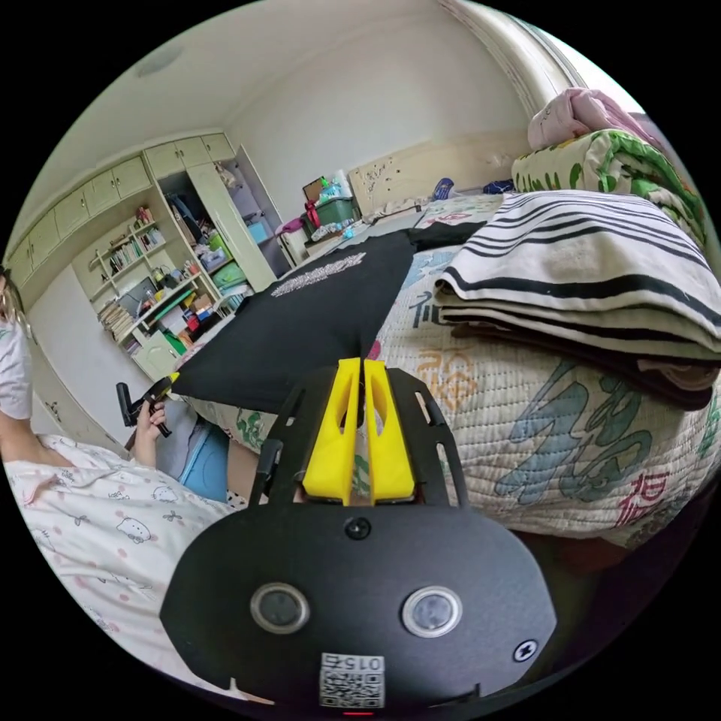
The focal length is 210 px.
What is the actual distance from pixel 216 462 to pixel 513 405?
85.7 centimetres

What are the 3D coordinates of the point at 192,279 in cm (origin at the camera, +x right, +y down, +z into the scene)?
(-176.4, -90.0, 169.4)

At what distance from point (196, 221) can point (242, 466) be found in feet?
8.815

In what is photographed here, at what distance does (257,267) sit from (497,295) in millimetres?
2785

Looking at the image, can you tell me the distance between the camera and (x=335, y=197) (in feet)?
5.308

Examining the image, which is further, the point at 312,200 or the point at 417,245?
the point at 312,200

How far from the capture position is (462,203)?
0.885 meters

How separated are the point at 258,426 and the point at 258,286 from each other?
2515 mm

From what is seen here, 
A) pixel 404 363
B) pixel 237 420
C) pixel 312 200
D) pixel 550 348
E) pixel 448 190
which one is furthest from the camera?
pixel 312 200

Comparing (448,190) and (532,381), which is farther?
(448,190)

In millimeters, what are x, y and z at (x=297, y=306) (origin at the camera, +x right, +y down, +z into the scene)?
(-131, -120, 409)

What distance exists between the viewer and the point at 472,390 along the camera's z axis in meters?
0.160

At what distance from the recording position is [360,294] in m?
0.329

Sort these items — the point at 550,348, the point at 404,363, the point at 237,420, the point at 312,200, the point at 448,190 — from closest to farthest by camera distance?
the point at 550,348 → the point at 404,363 → the point at 237,420 → the point at 448,190 → the point at 312,200

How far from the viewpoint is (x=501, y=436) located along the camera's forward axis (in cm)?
13.4

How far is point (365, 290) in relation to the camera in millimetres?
338

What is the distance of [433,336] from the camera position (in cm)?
21.1

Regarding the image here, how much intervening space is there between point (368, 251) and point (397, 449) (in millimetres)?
581

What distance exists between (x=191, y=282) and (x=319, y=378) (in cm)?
257.0

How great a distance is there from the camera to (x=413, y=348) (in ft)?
0.699

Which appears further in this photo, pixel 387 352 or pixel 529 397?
pixel 387 352

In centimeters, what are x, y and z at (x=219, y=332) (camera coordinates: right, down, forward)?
(-43.5, -10.3, 56.2)

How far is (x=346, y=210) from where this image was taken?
69.61 inches
